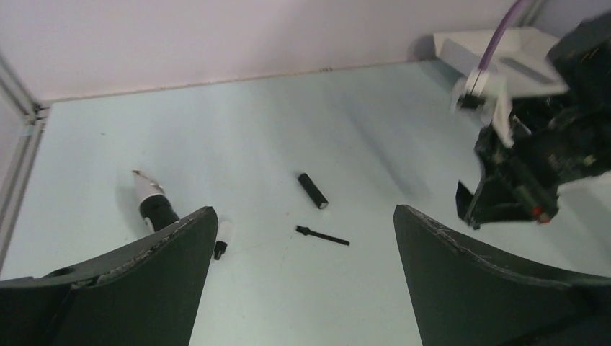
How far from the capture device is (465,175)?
55.7 centimetres

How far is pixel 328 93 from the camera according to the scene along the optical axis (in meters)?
0.682

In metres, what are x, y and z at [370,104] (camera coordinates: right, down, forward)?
(0.135, -0.147, 0.666)

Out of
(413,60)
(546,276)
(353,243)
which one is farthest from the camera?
(413,60)

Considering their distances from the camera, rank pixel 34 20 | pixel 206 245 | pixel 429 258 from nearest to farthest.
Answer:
pixel 429 258
pixel 206 245
pixel 34 20

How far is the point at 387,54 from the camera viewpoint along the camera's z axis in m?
0.778

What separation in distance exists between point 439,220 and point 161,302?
47.4 centimetres

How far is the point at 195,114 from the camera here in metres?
0.601

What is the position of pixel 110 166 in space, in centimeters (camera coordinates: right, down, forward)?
(-32.3, -1.0, 50.4)

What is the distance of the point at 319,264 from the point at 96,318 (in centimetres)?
38.1

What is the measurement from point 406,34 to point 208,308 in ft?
2.374

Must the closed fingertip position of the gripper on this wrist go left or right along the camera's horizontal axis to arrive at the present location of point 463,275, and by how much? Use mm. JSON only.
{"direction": "right", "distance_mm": 44}

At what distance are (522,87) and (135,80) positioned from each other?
32.09 inches

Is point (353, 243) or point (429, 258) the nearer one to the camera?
point (429, 258)

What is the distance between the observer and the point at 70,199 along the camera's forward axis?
0.460m

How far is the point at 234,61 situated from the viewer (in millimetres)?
664

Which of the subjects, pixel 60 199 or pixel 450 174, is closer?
pixel 60 199

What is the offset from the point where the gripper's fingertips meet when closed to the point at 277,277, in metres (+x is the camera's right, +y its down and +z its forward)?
(-0.039, 0.120, 0.262)

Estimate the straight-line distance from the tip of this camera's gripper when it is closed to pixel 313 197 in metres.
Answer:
0.336

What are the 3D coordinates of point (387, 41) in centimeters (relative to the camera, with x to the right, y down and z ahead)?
(19.3, -32.0, 74.9)

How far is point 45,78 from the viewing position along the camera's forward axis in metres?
0.576

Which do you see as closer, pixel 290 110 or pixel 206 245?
pixel 206 245

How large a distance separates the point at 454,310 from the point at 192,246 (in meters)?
0.091

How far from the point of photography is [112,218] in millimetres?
446

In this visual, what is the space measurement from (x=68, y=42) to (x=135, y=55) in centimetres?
10.4

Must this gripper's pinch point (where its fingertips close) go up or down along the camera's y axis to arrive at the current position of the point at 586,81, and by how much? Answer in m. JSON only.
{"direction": "up", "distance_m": 0.090}

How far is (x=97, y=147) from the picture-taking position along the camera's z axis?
1.732ft
